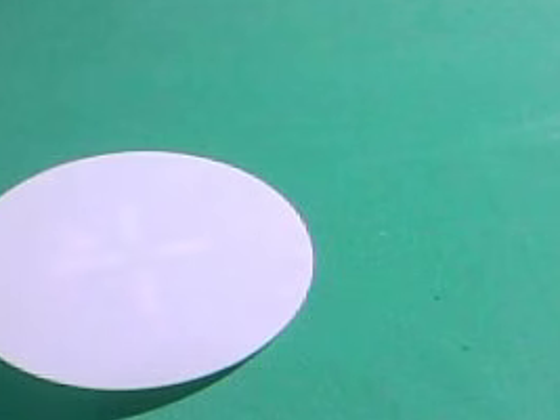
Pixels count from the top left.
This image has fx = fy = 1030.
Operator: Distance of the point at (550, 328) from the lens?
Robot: ~30.8 centimeters
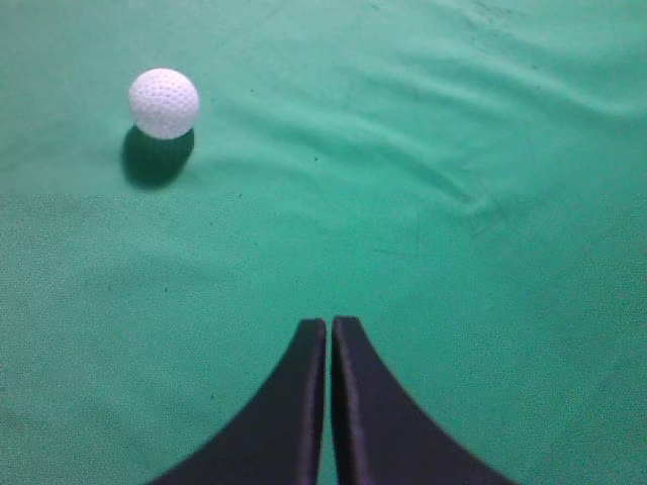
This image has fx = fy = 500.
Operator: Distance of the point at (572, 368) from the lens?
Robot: ~29.3 centimeters
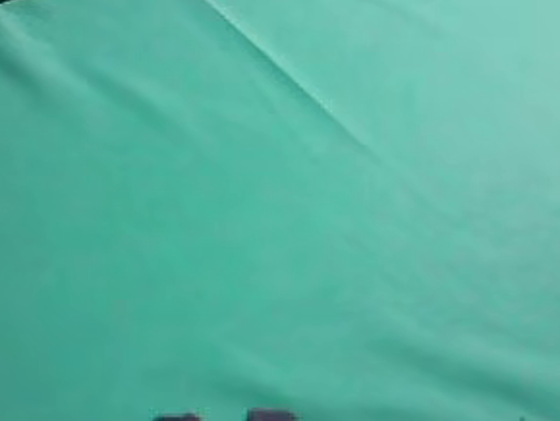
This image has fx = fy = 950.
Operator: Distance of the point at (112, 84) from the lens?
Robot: ~59.8 centimeters
